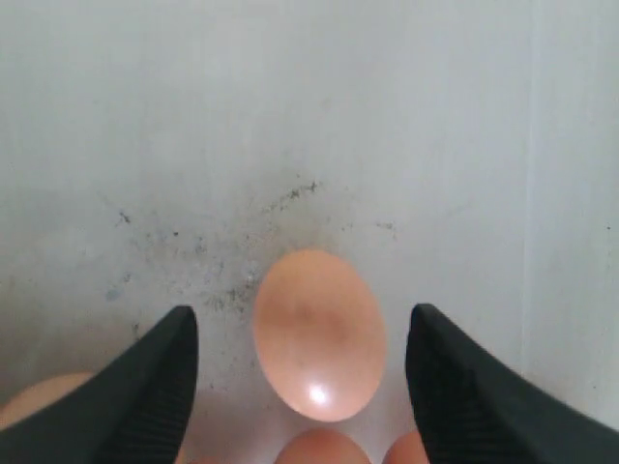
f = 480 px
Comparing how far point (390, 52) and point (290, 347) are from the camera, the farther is point (390, 52).
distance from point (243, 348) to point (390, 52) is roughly 12.5 centimetres
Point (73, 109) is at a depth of 15.9 centimetres.
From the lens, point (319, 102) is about 17.5 centimetres away.
